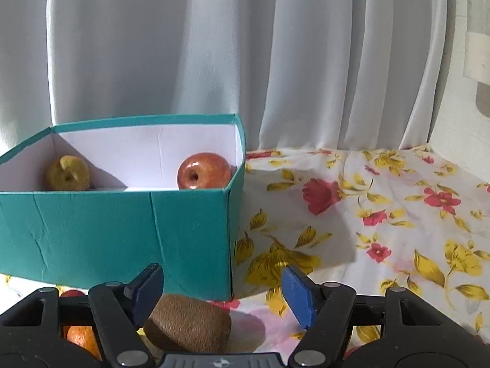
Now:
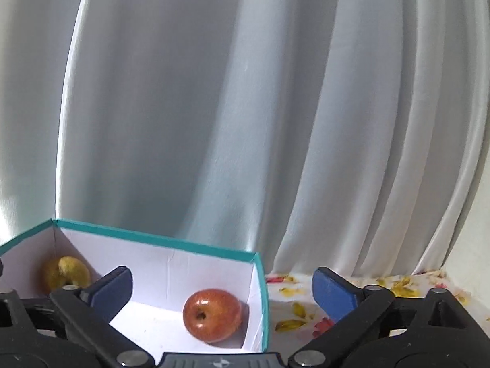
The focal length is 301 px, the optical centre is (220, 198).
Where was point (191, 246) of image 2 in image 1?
[178, 118]
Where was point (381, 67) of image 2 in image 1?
out of view
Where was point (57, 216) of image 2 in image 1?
[54, 122]
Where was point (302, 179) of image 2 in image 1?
[272, 55]
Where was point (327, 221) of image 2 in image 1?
[303, 93]
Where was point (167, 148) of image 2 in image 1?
[146, 45]
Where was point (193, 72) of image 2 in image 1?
out of view
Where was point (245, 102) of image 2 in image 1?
out of view
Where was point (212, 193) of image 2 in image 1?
[192, 78]
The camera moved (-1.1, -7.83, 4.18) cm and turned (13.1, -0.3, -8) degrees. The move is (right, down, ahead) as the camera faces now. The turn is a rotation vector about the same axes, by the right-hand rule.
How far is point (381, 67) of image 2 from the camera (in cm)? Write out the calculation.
Match in image 1: out of view, so can't triangulate
Depth ≈ 35.3 cm
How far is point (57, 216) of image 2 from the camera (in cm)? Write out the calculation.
Match in image 1: (54, 122)
Lens distortion: too large to triangulate
Depth ≈ 38.9 cm
